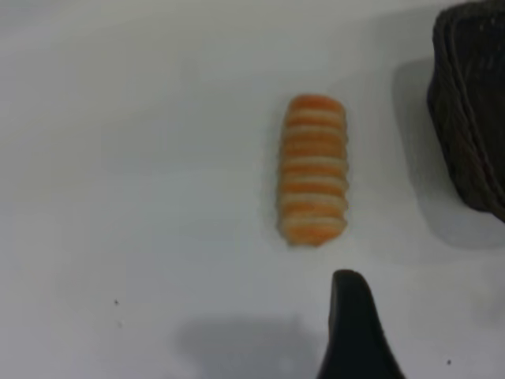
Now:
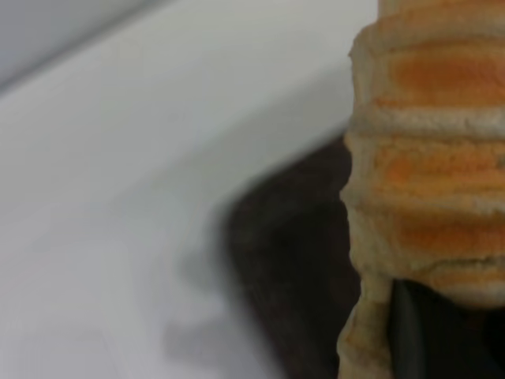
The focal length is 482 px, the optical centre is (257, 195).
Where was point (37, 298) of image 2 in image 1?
[233, 83]
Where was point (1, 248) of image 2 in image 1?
[218, 42]
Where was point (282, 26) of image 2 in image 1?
out of view
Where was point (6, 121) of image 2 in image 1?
out of view
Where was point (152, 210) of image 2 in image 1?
[335, 52]
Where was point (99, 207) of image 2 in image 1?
[296, 37]
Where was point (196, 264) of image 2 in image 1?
[356, 99]
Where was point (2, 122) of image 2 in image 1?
out of view
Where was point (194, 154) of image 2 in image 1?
[379, 23]
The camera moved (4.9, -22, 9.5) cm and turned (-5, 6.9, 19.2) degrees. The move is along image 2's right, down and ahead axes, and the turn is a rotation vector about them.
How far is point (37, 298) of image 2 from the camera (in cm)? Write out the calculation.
In image 1: (233, 83)
Lens distortion: small
Corrected for the turn = (233, 83) rotated by (5, -6.9, -19.2) degrees = (129, 61)
Shift in y = 61 − 298 = -237 px
Pixels from centre = 61 − 195 = -134 px
Depth = (focal length × move down − pixels from centre × move ahead) / shift = (482 × (-22) − (-134) × 9.5) / (-237) = (-10604 − (-1273)) / (-237) = -9331 / (-237) = 39.4 cm
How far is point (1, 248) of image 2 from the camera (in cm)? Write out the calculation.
In image 1: (218, 42)
Lens distortion: small
Corrected for the turn = (218, 42) rotated by (5, -6.9, -19.2) degrees = (99, 24)
Shift in y = 24 − 248 = -224 px
Pixels from centre = 24 − 195 = -171 px
Depth = (focal length × move down − pixels from centre × move ahead) / shift = (482 × (-22) − (-171) × 9.5) / (-224) = (-10604 − (-1624.5)) / (-224) = -8979.5 / (-224) = 40.1 cm
